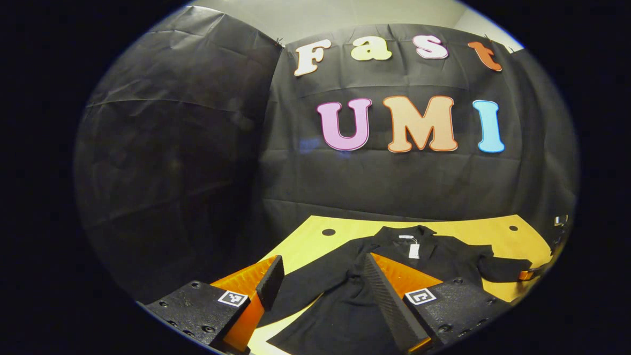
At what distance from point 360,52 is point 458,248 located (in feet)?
3.59

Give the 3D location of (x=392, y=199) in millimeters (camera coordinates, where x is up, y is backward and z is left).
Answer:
(-122, -742, -368)

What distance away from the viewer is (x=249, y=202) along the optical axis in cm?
87.8

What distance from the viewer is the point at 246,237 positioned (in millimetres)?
826

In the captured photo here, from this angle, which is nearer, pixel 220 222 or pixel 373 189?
pixel 220 222

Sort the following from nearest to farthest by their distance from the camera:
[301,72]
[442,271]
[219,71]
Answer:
[442,271], [219,71], [301,72]

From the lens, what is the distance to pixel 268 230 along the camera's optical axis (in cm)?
105.6

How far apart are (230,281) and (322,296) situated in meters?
0.29

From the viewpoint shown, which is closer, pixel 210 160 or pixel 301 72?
pixel 210 160

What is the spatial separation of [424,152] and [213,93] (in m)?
0.97

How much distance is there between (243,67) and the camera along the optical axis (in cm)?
65.5

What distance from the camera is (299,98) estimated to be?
908mm

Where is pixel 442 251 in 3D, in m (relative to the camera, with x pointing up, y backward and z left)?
(-0.231, -0.322, -0.342)

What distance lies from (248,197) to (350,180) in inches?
21.64

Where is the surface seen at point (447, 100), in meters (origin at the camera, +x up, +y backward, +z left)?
(0.415, -0.539, -0.615)

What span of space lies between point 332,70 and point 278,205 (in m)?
0.96

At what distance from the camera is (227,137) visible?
0.68 meters

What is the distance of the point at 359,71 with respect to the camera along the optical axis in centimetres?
70.0

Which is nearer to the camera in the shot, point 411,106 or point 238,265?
point 411,106

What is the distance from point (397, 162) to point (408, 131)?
0.17 m

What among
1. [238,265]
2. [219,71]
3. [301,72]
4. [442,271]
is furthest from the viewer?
[301,72]

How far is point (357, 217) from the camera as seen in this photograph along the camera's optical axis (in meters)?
0.83

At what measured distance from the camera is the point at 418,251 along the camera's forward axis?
0.36m
